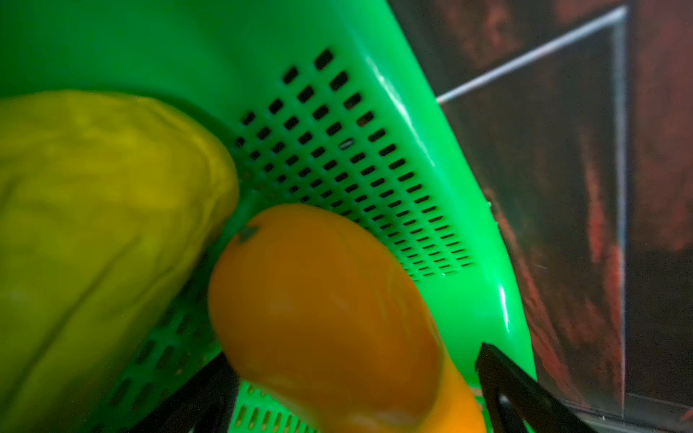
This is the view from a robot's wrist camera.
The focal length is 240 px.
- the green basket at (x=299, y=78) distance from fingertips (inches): 3.8
